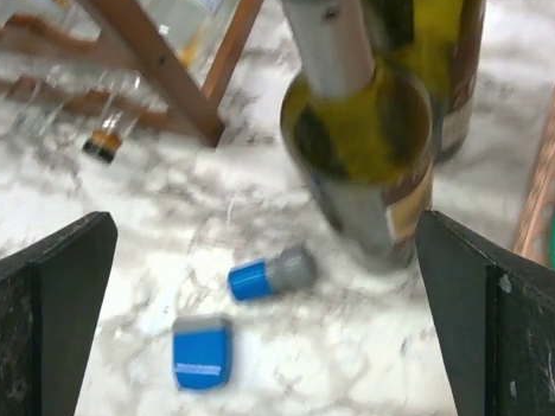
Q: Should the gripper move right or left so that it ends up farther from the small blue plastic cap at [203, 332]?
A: right
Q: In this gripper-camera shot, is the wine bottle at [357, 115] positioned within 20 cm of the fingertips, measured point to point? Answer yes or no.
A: yes
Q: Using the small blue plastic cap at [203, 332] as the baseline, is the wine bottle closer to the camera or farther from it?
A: closer
